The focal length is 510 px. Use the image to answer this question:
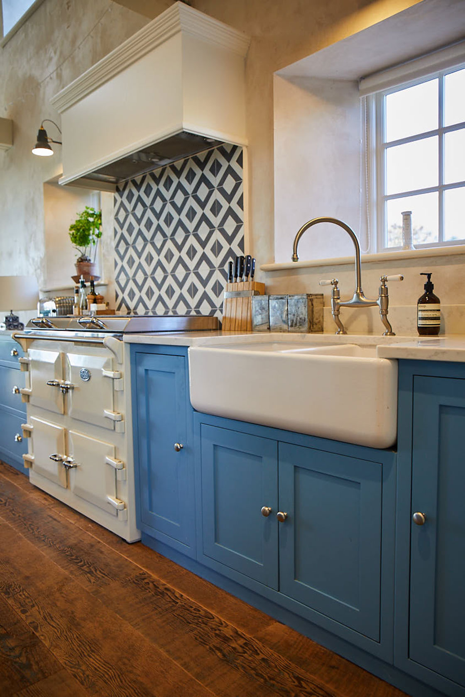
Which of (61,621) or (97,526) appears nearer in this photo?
(61,621)

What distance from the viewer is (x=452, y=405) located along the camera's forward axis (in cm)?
111

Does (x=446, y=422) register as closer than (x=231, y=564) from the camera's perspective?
Yes

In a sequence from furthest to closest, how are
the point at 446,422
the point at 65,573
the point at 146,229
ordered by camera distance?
the point at 146,229 > the point at 65,573 > the point at 446,422

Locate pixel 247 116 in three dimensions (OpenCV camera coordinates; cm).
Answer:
(7, -116, 255)

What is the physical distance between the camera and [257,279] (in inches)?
101

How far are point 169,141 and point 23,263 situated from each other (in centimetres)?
285

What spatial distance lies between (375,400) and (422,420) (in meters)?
0.11

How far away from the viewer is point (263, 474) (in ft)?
5.11

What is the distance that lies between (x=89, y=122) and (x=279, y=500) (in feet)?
8.20

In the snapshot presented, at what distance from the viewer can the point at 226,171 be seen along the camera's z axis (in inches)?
105

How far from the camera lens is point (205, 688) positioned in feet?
4.35

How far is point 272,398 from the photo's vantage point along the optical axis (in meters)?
1.45

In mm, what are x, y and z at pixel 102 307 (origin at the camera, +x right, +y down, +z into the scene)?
(-865, -274, 3408)

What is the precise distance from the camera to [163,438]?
1991mm

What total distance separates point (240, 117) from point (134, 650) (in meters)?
2.29

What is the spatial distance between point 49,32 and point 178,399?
13.0ft

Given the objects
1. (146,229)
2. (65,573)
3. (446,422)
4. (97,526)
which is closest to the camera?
(446,422)

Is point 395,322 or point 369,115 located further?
point 369,115

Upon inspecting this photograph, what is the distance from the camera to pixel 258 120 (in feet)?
8.20

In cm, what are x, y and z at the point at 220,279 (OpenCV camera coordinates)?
(-6, -37, 274)

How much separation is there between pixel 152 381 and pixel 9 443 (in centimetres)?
181

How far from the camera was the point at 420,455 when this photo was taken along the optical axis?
117 centimetres
